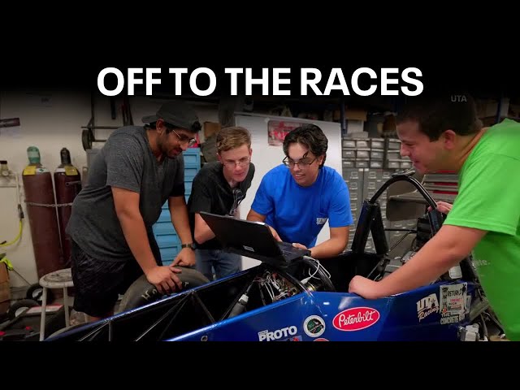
Prompt: Range to the open laptop located at (x=252, y=240)?
Response: 132 cm

Prompt: Range to the black-framed eyeglasses located at (x=300, y=162)?
Response: 167 cm

Prompt: Range to the black baseball cap located at (x=176, y=116)?
Response: 148 cm

Prompt: Kindly provide the distance between the black baseball cap located at (x=176, y=116) and the black-framed eyeglasses located at (x=300, y=162).
Response: 59 cm

Prompt: Determine the length of the black baseball cap located at (x=176, y=116).
Response: 23 cm

